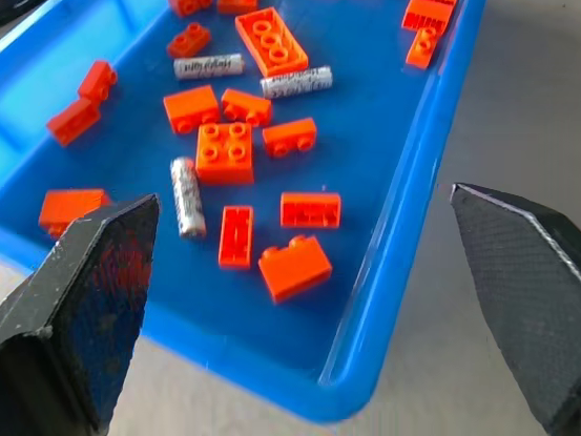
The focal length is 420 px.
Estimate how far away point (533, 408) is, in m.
0.07
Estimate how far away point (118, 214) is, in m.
0.08
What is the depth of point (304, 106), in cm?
24.9
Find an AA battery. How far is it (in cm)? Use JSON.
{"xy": [221, 65], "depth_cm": 26.0}
